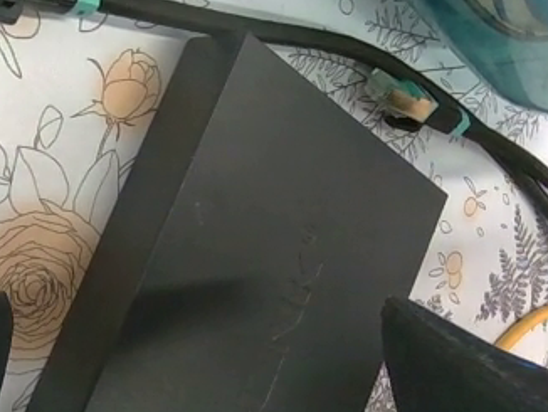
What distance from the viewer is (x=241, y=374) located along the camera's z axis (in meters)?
0.173

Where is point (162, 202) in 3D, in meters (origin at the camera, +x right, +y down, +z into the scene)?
(-0.027, -0.001, 0.155)

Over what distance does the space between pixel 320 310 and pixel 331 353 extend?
0.016 metres

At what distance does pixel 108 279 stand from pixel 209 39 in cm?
6.6

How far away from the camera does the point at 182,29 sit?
0.174 m

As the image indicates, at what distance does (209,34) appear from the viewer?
0.587ft

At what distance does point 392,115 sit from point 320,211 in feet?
0.215

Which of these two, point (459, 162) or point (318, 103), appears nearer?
point (318, 103)

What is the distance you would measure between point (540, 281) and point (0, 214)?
26.5 centimetres

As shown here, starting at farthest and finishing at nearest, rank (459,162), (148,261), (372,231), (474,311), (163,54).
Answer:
(474,311) > (459,162) > (372,231) > (163,54) > (148,261)

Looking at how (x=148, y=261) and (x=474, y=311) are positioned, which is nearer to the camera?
(x=148, y=261)

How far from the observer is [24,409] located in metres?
0.159

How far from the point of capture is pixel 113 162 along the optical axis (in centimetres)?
16.8

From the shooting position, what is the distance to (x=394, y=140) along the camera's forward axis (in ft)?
0.794

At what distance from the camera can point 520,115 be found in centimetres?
29.6

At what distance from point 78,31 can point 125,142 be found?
3.0 cm

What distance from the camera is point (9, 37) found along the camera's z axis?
0.146 m

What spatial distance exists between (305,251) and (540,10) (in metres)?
0.080

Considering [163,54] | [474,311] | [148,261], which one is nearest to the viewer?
[148,261]

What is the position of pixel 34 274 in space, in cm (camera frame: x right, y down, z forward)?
(-5.9, 1.7, 15.7)

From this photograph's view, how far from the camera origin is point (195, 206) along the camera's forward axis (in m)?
0.156

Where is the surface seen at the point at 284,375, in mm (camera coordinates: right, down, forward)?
(3, 48, 185)
